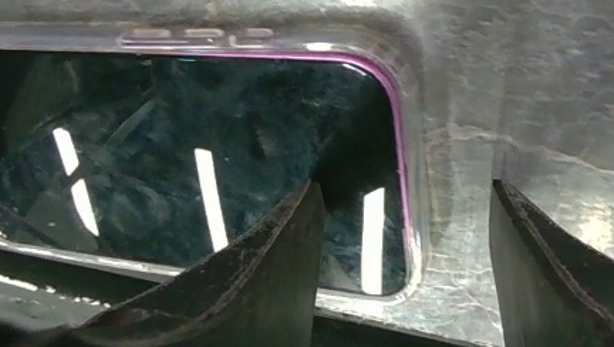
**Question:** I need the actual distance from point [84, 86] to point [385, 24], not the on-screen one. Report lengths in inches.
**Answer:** 3.2 inches

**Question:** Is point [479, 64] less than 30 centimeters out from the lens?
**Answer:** yes

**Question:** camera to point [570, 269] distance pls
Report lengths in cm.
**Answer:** 8.7 centimeters

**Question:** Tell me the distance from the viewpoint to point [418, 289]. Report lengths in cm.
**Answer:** 17.7 centimeters

